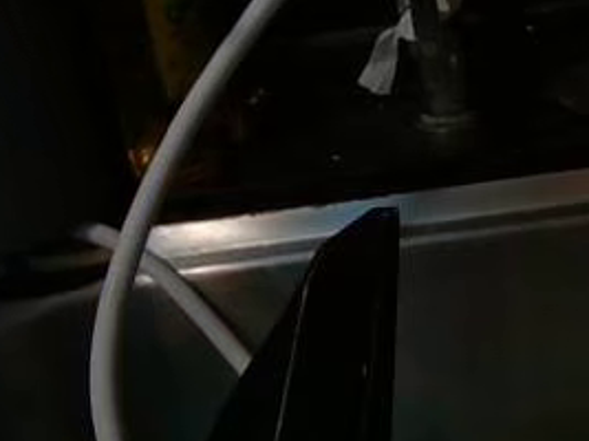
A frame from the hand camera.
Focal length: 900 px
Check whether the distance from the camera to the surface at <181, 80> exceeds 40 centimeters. yes
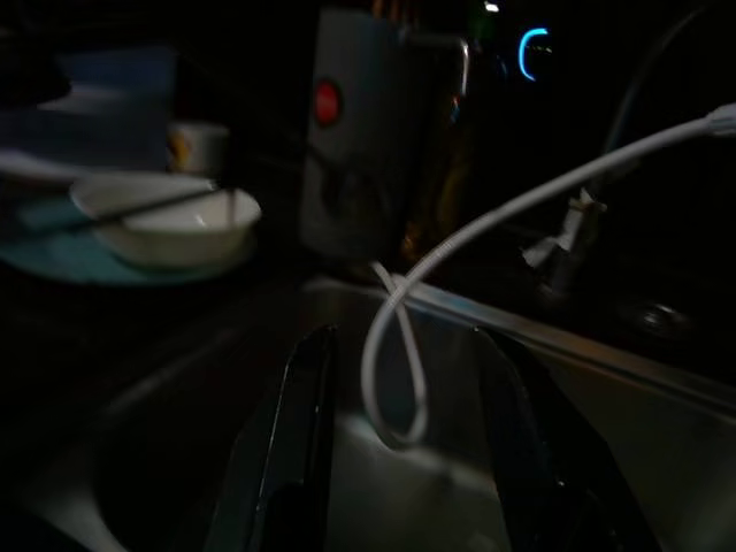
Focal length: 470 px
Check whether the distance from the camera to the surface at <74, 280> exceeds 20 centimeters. yes
